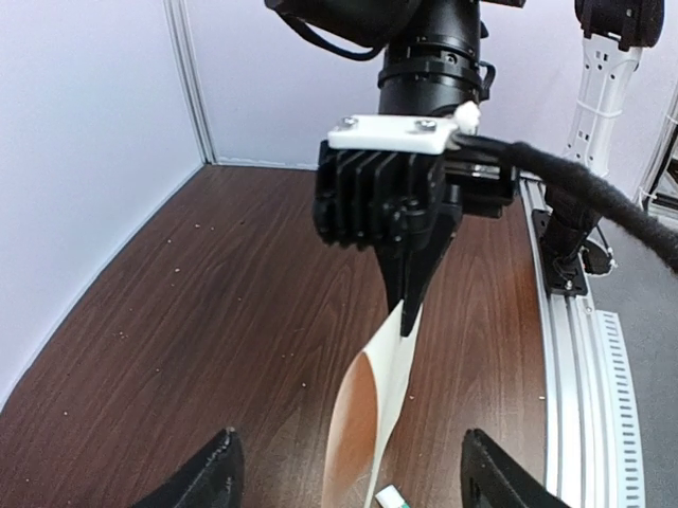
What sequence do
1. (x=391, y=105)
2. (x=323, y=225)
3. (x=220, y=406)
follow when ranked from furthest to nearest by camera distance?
(x=220, y=406) → (x=391, y=105) → (x=323, y=225)

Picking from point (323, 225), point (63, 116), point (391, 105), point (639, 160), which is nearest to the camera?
point (323, 225)

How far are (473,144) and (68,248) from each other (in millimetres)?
644

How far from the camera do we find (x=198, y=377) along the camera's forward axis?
15.26 inches

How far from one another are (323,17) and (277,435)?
36.0cm

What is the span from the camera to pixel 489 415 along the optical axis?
0.338m

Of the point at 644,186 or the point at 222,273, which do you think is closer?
the point at 222,273

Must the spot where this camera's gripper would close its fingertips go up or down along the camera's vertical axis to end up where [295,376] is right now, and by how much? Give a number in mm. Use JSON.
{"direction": "down", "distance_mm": 74}

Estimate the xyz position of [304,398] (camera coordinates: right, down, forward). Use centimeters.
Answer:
(-4.8, 14.6, 36.8)

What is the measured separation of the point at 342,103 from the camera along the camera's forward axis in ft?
2.155

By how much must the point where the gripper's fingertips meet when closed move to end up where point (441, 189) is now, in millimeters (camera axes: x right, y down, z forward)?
(26, -75, 9)

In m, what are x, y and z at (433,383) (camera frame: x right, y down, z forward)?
(0.095, 0.132, 0.373)

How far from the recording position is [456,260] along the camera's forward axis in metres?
0.511

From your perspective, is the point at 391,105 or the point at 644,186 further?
the point at 644,186

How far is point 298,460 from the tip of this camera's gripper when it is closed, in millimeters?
271

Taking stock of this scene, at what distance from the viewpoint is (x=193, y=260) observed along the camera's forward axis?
0.538 meters

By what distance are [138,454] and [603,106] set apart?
2.161ft

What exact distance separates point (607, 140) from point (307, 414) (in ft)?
1.555

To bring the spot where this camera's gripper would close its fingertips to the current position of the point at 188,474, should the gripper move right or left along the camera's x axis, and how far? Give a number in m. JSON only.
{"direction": "left", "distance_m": 0.037}

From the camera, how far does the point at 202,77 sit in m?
0.688

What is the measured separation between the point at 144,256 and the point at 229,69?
1.418ft

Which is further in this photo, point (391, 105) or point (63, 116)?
point (63, 116)

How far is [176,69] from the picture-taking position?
2.129ft

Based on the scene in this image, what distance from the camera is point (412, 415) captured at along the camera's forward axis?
1.141ft

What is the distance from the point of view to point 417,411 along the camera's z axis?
1.153ft

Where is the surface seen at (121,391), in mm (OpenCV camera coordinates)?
(-288, 161, 370)

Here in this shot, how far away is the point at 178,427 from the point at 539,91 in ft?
2.517
